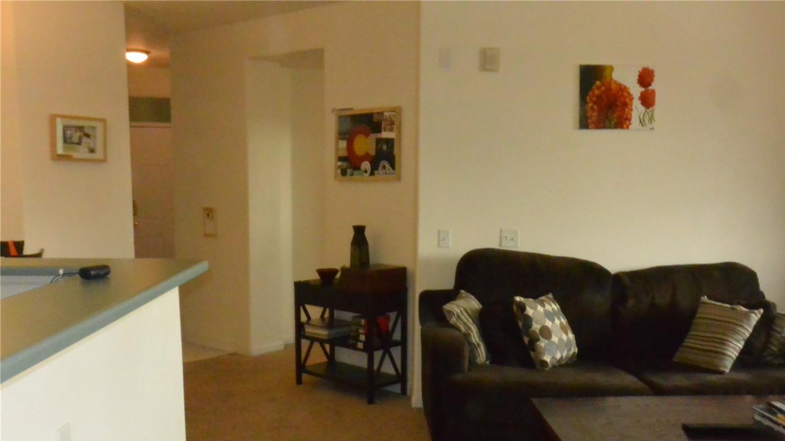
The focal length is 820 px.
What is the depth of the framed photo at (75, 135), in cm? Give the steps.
Opposite edges: (50, 139), (106, 138)
Actual size ≈ 34.8 cm
Size in the image = √((106 − 50)² + (139 − 138)²) = 56 px
Distance = focal length × actual size ÷ size in the image = 820 × 34.8 ÷ 56 = 509.6 cm
